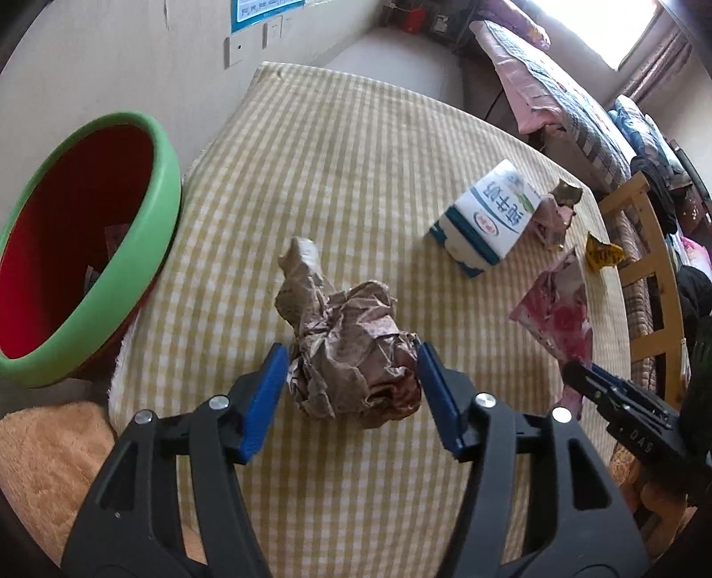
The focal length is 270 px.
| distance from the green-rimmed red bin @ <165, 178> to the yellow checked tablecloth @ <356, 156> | 151 mm |
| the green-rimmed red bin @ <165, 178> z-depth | 138 mm |
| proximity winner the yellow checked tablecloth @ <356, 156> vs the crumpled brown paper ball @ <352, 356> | The crumpled brown paper ball |
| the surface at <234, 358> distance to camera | 139 mm |
